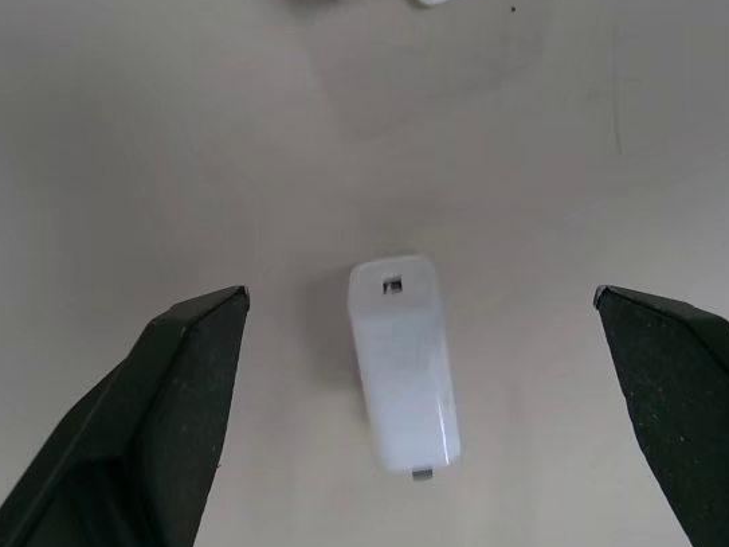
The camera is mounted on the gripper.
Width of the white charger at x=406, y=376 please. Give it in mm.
23 millimetres
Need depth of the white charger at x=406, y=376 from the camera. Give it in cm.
13.4 centimetres
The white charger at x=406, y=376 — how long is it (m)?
0.060 metres
